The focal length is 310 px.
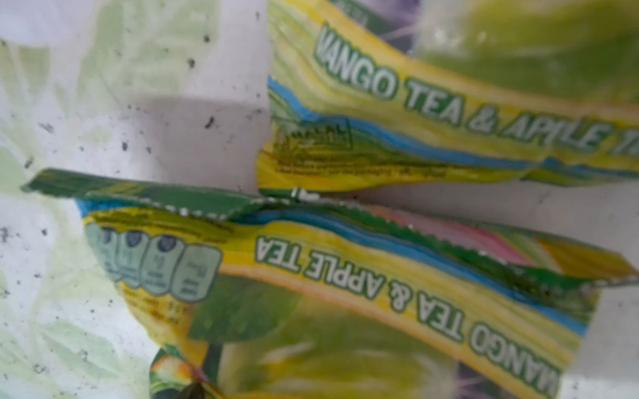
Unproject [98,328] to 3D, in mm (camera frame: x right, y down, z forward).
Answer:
(-85, 47, 125)

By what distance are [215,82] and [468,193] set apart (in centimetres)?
7.7

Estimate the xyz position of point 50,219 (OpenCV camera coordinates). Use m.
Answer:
(-0.093, 0.007, 0.115)

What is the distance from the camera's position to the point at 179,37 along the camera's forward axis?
0.091 m

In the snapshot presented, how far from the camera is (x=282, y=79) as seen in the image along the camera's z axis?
0.247 feet

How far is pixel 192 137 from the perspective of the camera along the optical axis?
98mm

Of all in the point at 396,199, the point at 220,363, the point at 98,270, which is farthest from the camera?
the point at 98,270

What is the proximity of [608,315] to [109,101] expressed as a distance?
0.161 m

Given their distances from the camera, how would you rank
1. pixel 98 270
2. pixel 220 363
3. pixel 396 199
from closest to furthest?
pixel 220 363
pixel 396 199
pixel 98 270

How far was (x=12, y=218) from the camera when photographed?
118mm

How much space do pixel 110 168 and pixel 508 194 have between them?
0.121 metres

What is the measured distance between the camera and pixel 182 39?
0.091 m

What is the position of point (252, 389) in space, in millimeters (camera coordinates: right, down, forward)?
(-14, 38, 64)

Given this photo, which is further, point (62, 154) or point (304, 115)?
point (62, 154)

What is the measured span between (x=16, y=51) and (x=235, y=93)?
67 mm

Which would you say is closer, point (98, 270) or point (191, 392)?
point (191, 392)

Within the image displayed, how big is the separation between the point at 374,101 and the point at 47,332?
0.153 meters

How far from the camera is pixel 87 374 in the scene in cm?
13.3

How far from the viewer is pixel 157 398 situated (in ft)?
0.308

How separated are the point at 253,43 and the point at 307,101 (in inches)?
1.09

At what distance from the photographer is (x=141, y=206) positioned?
7.5cm

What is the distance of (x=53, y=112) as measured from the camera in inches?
4.11

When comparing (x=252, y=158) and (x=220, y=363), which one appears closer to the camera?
(x=220, y=363)
